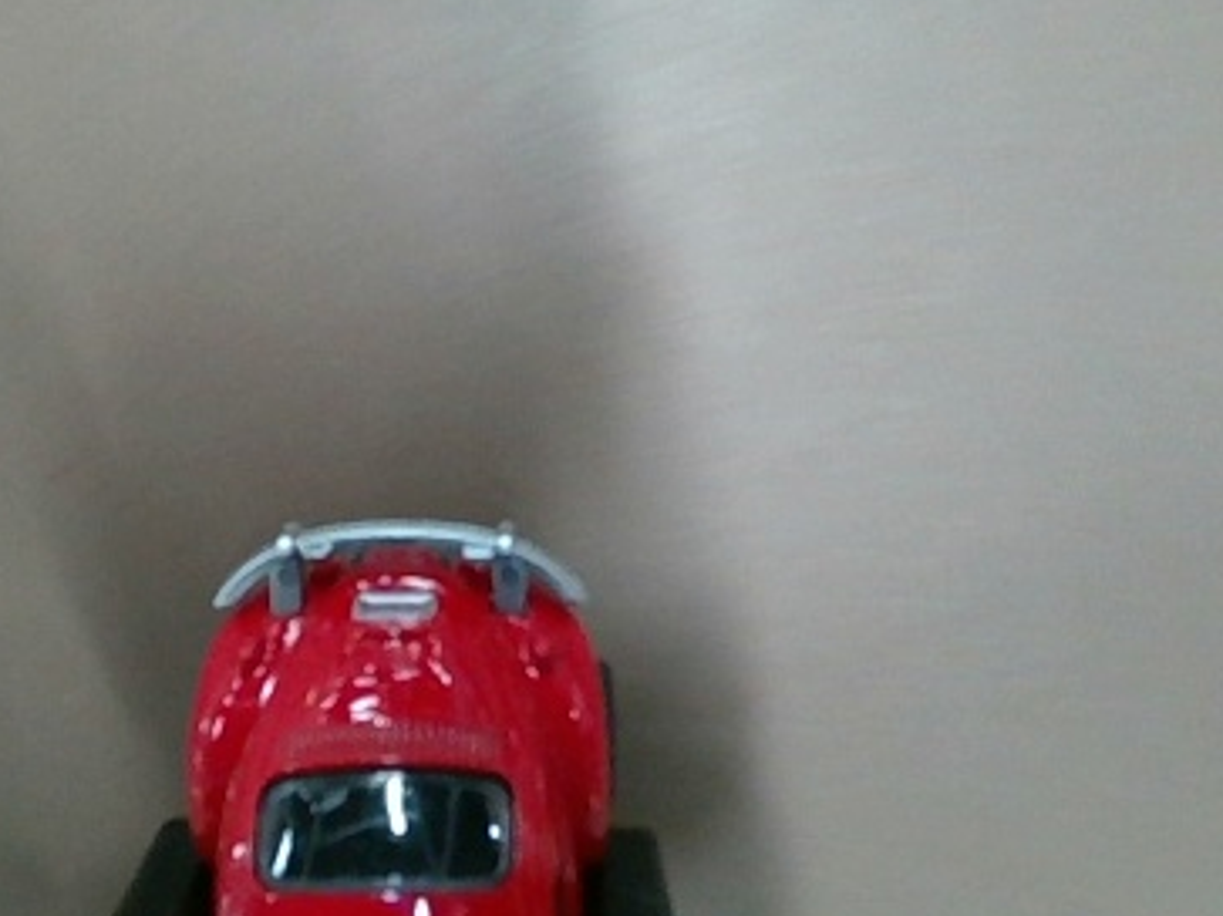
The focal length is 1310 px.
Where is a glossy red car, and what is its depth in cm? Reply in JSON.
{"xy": [402, 779], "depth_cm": 12.3}
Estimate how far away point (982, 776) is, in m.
0.18
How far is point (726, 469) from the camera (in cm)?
16.9
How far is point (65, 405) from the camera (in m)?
0.17
